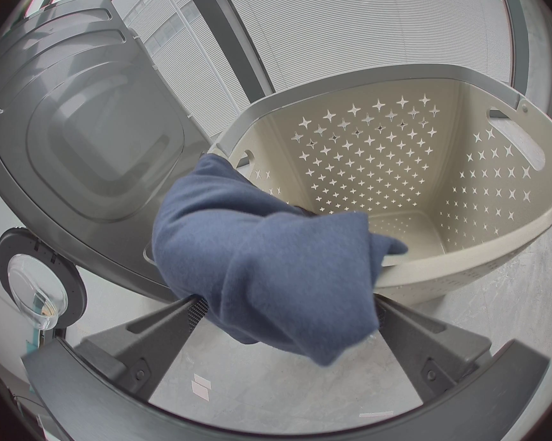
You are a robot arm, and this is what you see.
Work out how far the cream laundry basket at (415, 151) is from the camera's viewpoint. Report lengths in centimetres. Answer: 22.0 cm
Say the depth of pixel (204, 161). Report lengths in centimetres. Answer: 14.3 cm
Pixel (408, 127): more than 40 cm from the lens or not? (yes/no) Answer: no
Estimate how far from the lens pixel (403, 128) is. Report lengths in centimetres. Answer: 19.6 cm
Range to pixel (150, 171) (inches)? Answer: 9.9 in
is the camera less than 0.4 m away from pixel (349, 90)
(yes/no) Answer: yes
